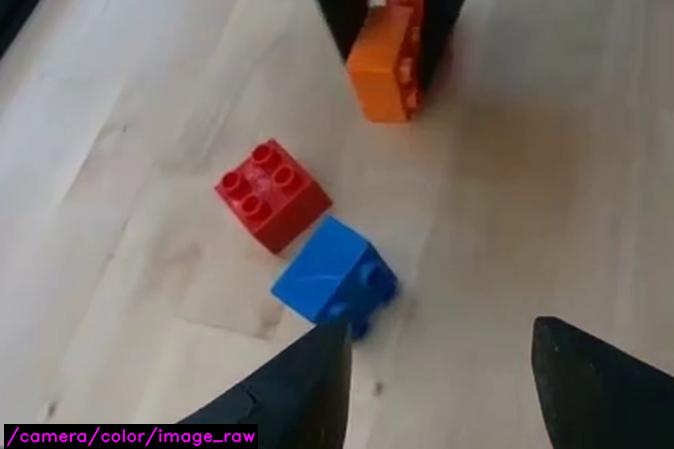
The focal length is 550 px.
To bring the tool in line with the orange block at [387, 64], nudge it left.
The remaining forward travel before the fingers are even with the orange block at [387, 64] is 4.5 in.
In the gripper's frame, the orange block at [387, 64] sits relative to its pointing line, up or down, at 2.1 in up.
